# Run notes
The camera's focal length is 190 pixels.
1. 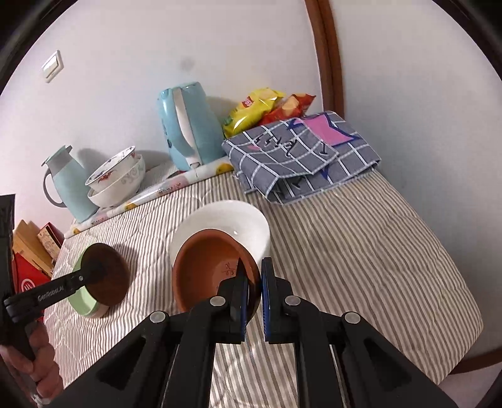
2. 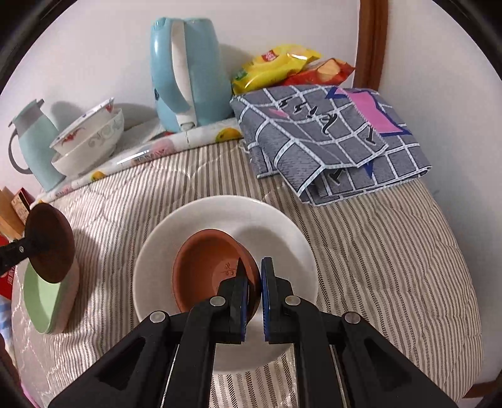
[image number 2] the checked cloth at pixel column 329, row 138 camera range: 21.6 cm
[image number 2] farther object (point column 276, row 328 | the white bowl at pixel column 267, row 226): the white bowl at pixel column 267, row 226
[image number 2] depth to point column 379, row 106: 22.7 cm
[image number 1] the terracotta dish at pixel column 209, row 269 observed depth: 13.4 cm
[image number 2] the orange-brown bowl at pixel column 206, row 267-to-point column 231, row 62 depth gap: 19.6 cm
